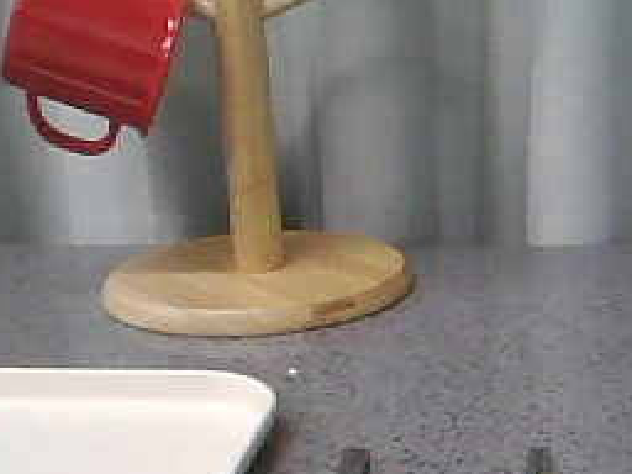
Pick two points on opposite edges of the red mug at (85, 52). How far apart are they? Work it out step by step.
Real size: about 6.8 cm
Opposite edges: (8, 30), (166, 77)
Size in the image = sqrt((166 - 8)^2 + (77 - 30)^2) = 165 px
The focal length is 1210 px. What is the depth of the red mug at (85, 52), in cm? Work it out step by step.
Depth = focal length * real size / size in the image = 1210 * 6.8 / 165 = 49.9 cm
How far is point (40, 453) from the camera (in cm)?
42.2
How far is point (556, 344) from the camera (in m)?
0.52
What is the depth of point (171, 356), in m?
0.51
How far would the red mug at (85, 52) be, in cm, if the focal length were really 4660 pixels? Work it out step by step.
Depth = focal length * real size / size in the image = 4660 * 6.8 / 165 = 192.0 cm
